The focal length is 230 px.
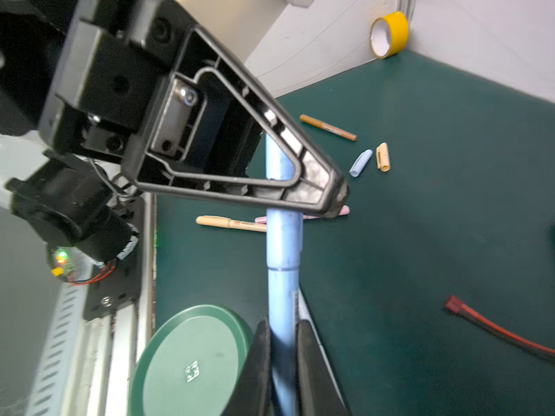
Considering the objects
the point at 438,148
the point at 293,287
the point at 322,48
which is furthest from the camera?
the point at 322,48

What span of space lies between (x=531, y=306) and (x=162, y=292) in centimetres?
41.6

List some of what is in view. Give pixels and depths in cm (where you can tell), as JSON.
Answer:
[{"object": "smooth round green lid", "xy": [191, 360], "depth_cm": 16.1}, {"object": "light blue pen", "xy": [281, 295], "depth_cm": 8.7}, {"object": "pale blue cap", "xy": [360, 163], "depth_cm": 38.0}, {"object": "tan cap", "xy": [382, 156], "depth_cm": 38.0}, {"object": "red wire", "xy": [517, 337]}]

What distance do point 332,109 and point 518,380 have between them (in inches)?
18.82

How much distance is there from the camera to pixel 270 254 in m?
0.09

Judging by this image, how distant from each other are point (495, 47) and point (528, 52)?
0.06m

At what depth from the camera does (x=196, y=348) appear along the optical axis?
164 mm

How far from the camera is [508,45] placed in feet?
1.43

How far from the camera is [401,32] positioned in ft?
1.85

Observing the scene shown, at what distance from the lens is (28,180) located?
25.7cm

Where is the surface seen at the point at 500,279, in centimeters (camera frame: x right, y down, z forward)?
(24.1, 7.3, 24.7)

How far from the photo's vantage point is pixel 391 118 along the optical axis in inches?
17.96

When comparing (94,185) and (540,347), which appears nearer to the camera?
(540,347)

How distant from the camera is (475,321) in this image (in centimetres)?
22.8

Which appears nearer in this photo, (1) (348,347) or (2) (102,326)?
(1) (348,347)

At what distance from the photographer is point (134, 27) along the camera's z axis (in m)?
0.08

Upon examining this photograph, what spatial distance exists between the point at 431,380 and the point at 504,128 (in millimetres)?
403

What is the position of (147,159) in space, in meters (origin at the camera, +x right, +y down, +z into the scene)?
(-0.051, -0.018, 0.095)
